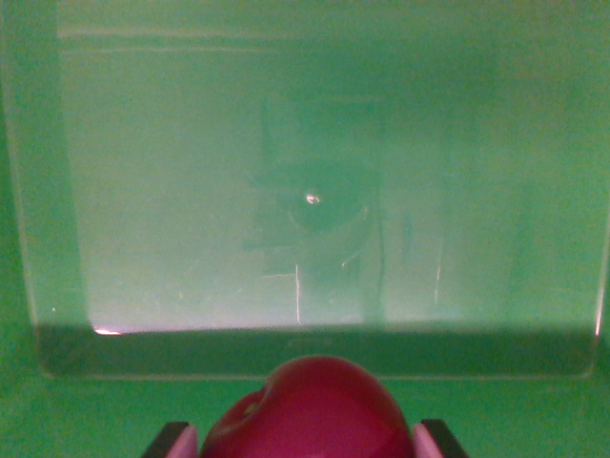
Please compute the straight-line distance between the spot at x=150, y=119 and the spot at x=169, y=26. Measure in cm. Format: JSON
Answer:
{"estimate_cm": 5.1}
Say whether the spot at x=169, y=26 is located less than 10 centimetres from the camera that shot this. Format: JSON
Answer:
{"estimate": false}
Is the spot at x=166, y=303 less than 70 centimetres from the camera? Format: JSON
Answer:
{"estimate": true}
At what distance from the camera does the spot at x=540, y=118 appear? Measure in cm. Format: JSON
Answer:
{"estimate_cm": 32.3}
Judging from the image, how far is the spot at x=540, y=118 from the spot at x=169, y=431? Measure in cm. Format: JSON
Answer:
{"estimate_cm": 26.8}
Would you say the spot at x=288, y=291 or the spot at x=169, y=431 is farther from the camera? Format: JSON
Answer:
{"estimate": "spot at x=288, y=291"}
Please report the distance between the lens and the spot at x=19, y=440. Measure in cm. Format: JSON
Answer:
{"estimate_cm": 31.8}
